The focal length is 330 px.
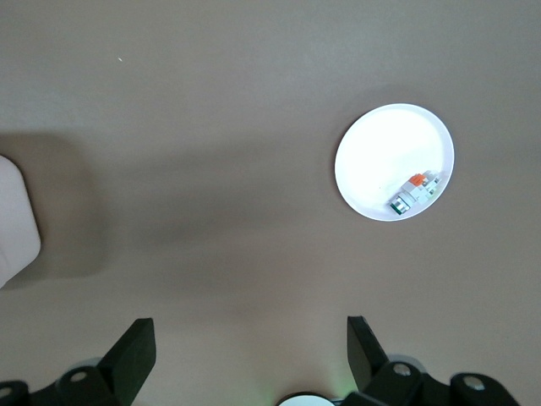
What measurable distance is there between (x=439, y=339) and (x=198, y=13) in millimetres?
701

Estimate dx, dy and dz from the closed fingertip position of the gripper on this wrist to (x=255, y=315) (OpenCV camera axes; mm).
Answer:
(-21, 147, 447)

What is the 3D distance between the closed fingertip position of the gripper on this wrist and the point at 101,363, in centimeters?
7.0

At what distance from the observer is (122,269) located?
58.6cm

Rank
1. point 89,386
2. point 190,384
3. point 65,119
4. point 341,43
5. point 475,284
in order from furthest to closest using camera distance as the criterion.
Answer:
point 190,384, point 475,284, point 65,119, point 341,43, point 89,386

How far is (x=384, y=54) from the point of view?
475 mm

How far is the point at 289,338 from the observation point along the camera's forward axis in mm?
627

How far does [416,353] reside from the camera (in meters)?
0.635

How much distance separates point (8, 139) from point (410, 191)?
64.1cm

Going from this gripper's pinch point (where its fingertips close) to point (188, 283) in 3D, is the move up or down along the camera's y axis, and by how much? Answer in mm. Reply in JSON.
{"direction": "down", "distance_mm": 85}

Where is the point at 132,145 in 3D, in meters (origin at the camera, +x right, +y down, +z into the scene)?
(-0.224, -0.093, 0.519)

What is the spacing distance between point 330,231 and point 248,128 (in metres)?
0.218

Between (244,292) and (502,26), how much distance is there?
57.6 centimetres

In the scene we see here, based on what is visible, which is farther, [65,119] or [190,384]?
[190,384]

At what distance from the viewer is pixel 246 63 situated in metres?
0.481

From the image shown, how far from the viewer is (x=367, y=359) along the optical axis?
11.5 cm

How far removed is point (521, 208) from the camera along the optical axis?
21.37 inches

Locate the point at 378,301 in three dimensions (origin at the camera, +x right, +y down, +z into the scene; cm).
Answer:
(19.5, 17.9, 60.0)

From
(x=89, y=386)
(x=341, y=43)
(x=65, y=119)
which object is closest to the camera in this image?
(x=89, y=386)

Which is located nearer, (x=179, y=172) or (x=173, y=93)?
(x=173, y=93)

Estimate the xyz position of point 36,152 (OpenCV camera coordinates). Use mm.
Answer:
(-381, -83, 524)

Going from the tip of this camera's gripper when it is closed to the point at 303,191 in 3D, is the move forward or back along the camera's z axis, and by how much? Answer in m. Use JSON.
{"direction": "forward", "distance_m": 0.375}

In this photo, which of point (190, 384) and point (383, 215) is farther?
point (190, 384)

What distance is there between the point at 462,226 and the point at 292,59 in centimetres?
39.4

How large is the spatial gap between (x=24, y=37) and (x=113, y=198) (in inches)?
10.31

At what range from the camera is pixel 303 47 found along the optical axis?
0.474 metres

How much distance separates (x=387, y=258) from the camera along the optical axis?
1.882ft
